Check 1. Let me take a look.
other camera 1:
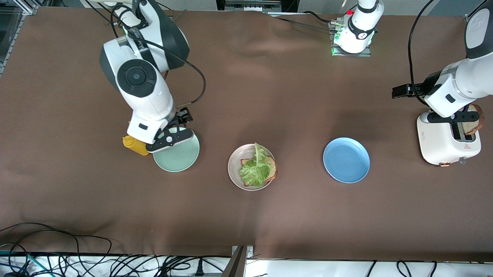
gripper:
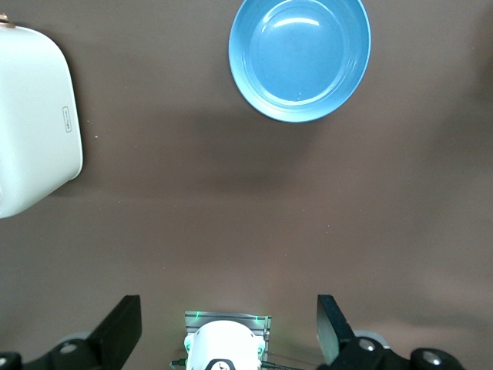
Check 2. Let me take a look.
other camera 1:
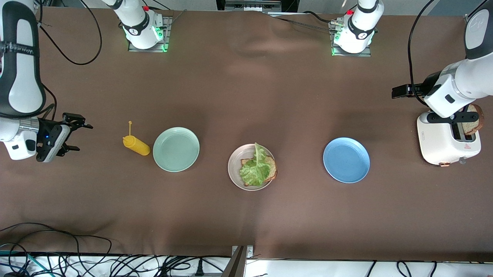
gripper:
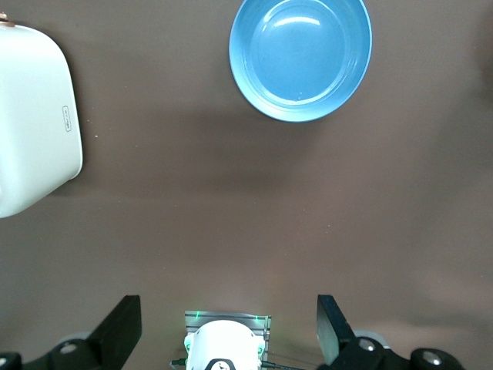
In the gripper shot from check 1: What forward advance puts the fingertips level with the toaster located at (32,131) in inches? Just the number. 8.5
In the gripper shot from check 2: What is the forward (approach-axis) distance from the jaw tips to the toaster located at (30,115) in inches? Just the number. 8.4
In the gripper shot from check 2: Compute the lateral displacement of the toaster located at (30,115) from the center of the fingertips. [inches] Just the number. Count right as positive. -10.2
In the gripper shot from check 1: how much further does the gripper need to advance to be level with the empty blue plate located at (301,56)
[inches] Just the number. 11.6
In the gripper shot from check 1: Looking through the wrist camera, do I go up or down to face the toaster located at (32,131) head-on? up
